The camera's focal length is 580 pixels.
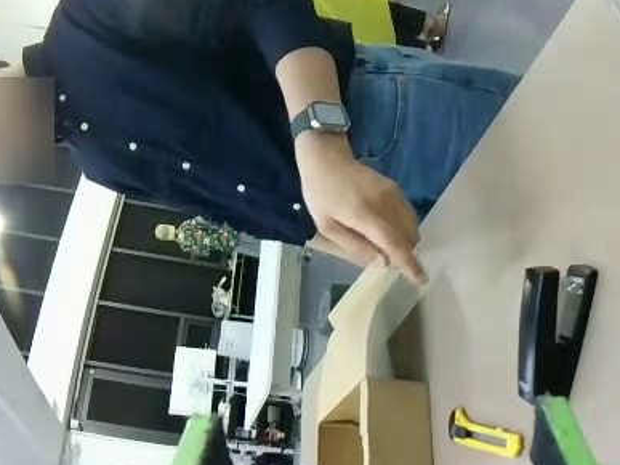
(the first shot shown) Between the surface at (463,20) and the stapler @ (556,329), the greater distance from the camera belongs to the surface at (463,20).
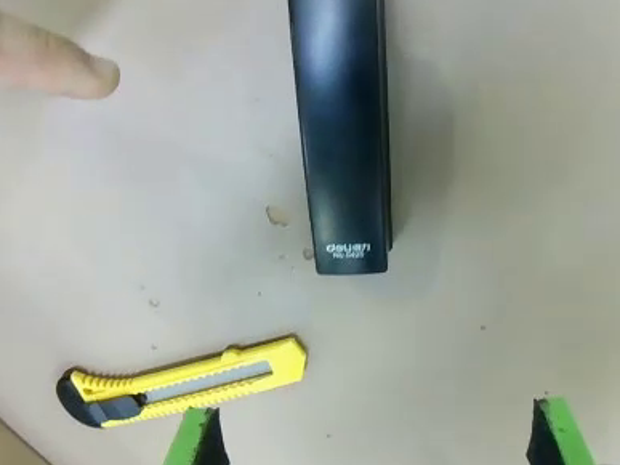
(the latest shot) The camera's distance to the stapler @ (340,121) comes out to 0.19 meters.
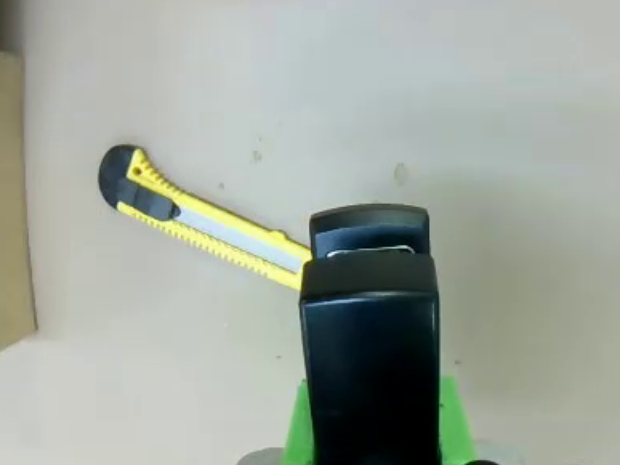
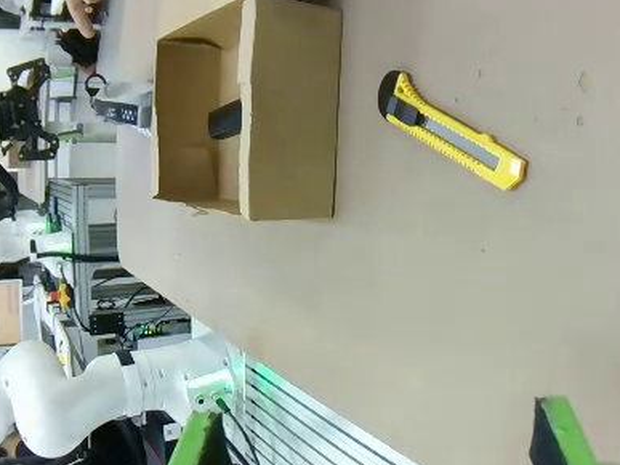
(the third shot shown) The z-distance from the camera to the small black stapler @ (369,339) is 0.11 meters.
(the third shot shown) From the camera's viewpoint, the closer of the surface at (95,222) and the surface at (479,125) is the surface at (479,125).
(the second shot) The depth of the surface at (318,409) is 0.29 meters.
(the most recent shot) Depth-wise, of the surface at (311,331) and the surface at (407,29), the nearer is the surface at (407,29).
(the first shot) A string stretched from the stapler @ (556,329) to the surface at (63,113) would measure 0.77 meters.
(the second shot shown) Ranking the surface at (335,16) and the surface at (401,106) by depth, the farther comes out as the surface at (401,106).
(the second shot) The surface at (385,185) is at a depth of 0.20 meters.
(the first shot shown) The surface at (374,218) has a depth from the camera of 0.48 meters.
